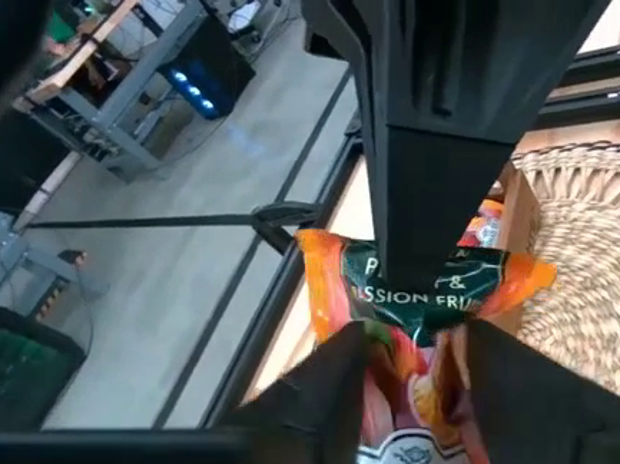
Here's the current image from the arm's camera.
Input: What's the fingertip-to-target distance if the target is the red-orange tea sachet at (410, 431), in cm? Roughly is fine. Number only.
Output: 2
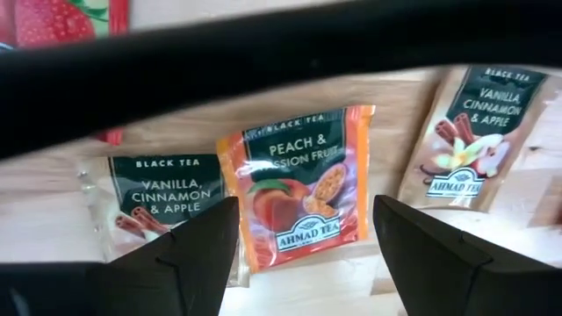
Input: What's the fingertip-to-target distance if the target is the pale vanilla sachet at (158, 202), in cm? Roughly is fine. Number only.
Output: 6
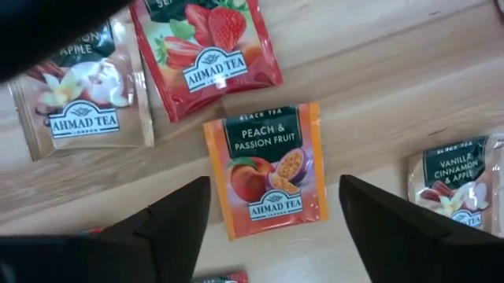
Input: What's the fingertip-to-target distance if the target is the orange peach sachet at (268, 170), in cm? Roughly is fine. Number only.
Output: 4
